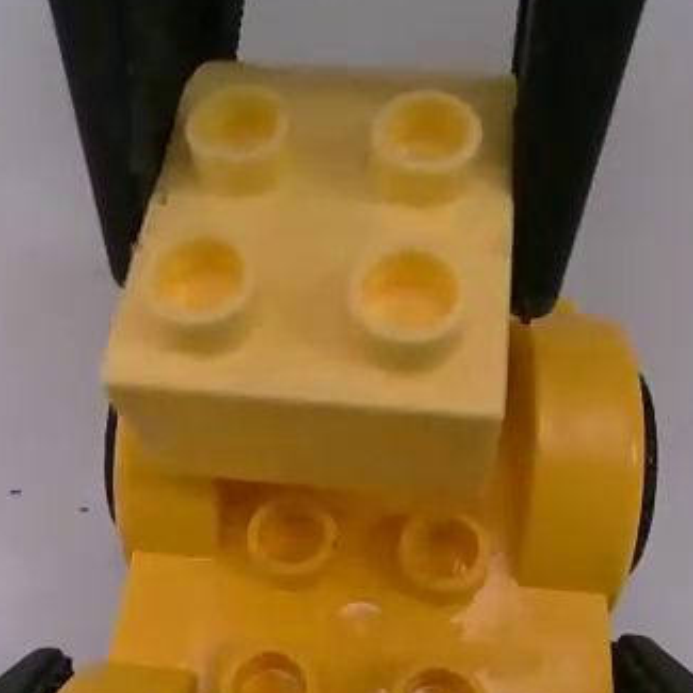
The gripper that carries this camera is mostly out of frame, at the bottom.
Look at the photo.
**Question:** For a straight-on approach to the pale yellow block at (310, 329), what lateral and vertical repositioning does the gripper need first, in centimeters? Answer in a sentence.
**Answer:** I'd say 0.2 centimeters to the left and 4.7 centimeters up.

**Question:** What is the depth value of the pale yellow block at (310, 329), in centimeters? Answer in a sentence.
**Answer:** Its depth is about 6.7 centimeters.

